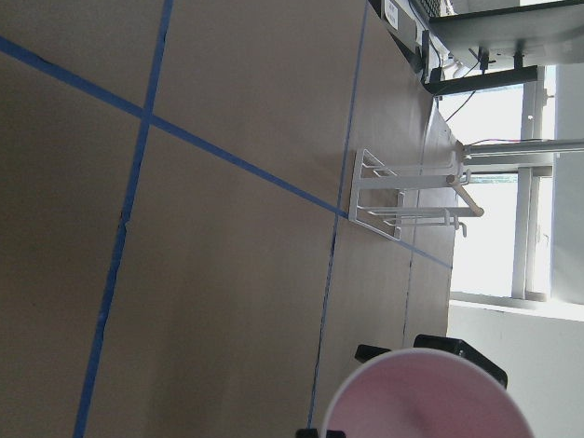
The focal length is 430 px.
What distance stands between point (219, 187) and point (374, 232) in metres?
0.450

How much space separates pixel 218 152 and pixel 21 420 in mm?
304

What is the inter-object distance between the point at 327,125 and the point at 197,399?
43.7 centimetres

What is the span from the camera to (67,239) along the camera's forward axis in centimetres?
34.6

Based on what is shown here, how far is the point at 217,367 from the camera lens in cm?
49.6

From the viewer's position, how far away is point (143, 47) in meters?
0.401

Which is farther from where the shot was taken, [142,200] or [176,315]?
[176,315]

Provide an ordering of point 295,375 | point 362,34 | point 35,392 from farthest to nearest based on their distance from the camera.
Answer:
point 362,34 → point 295,375 → point 35,392

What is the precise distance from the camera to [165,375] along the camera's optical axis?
43.2 cm

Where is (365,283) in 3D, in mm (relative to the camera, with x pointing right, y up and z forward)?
(141, -124, 828)

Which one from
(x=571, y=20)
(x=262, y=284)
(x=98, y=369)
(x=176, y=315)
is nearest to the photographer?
(x=98, y=369)

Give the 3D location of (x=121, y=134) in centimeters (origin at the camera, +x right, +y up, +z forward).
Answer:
(-15.1, 7.5, 38.4)

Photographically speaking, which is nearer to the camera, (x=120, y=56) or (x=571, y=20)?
(x=120, y=56)

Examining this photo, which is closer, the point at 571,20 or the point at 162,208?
the point at 162,208

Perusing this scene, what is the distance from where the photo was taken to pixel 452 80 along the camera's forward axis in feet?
4.020

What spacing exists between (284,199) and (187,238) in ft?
0.592

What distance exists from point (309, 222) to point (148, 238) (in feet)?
0.960

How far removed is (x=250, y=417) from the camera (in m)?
0.547

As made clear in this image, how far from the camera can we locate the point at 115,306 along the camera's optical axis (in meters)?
0.384

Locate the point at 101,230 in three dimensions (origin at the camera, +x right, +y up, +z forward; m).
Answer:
(-0.164, -0.010, 0.371)

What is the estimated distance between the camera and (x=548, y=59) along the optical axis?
1.154 metres

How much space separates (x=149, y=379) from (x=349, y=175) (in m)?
0.476

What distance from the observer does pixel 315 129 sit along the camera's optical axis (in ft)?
2.157
